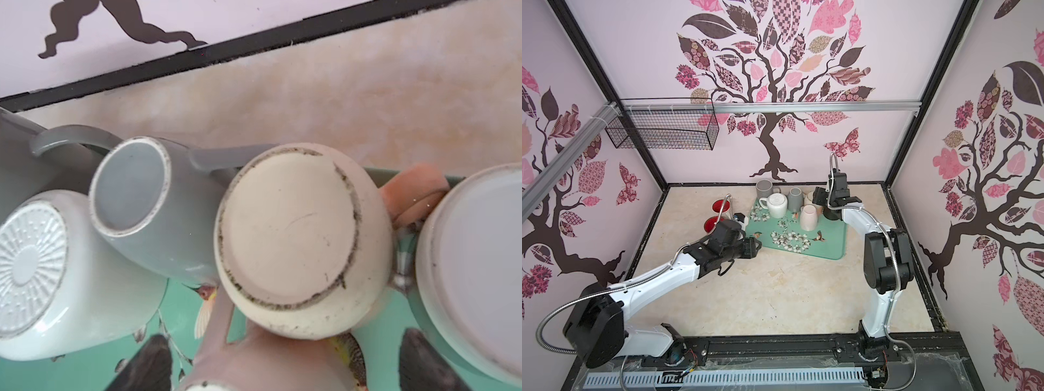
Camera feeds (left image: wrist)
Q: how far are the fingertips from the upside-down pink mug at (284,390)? 7.3 cm from the fingertips.
